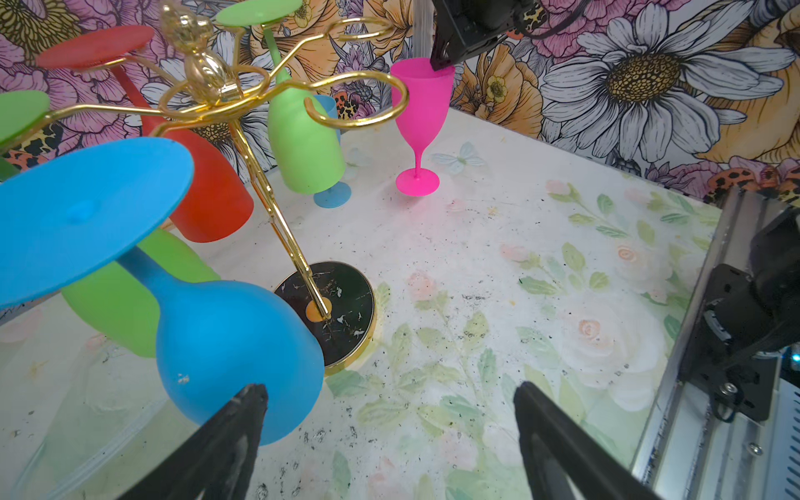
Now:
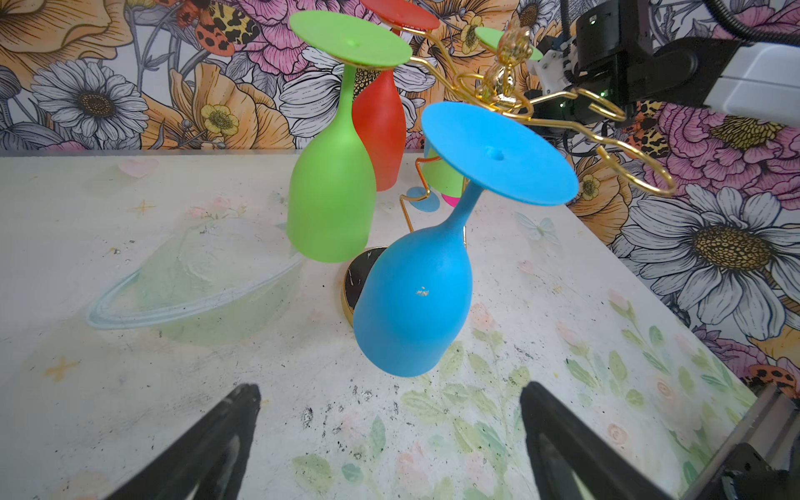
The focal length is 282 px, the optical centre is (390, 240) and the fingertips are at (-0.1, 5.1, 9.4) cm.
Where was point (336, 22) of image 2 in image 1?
out of view
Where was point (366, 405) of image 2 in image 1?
[321, 447]
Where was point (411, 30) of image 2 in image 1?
[113, 63]
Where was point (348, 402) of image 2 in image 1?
[302, 454]
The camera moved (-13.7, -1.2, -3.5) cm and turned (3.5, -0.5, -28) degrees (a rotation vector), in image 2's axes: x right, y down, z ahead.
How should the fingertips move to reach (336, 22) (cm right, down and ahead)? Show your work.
Match in image 1: out of view, so can't triangulate
Estimated depth ≈ 18.6 cm
Right of the camera ≈ -3.5 cm
Down from the camera ≈ -13.5 cm
From the fingertips = (right, down, depth) - fingertips = (-3.5, -13.5, 18.6) - (-0.1, 5.1, 9.4) = (-3.4, -18.6, 9.2) cm
Between the fingers? no
